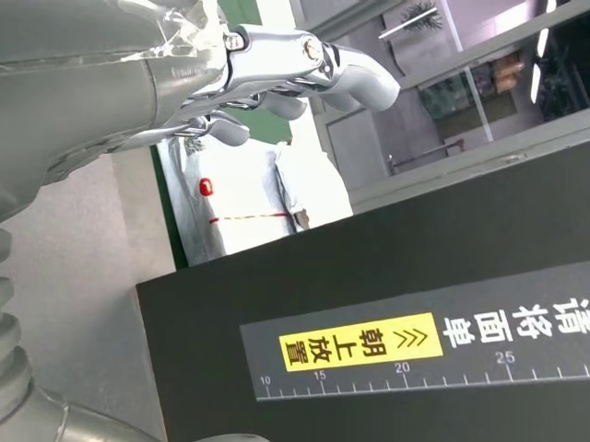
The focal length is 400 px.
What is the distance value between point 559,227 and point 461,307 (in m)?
0.052

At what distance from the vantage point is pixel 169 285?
0.894 ft

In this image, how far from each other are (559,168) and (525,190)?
15 millimetres

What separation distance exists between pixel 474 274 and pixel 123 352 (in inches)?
8.78

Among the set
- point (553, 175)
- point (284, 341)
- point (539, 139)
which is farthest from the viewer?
point (539, 139)

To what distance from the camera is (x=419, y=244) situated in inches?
7.47

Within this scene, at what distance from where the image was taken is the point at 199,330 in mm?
259

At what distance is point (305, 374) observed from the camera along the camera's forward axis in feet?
0.726

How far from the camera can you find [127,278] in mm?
286

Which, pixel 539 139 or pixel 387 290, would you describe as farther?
pixel 539 139

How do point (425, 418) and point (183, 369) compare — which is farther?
point (183, 369)

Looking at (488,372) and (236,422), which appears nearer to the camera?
(488,372)

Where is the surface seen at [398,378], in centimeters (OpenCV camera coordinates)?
(5.1, 7.7, 19.6)

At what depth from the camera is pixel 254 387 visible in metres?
0.238

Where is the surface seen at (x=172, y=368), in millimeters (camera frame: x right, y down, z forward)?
(-84, 102, 271)

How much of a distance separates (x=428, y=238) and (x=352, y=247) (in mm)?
38

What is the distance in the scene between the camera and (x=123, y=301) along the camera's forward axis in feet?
0.909

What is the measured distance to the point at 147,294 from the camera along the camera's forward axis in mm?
283

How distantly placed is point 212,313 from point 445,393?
142 mm

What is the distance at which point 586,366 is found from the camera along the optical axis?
160 millimetres

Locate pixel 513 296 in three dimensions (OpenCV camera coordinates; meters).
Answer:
(0.093, 0.032, 0.171)

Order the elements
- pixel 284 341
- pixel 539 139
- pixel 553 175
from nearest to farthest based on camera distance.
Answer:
pixel 553 175, pixel 284 341, pixel 539 139

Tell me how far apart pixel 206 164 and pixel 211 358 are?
0.195m
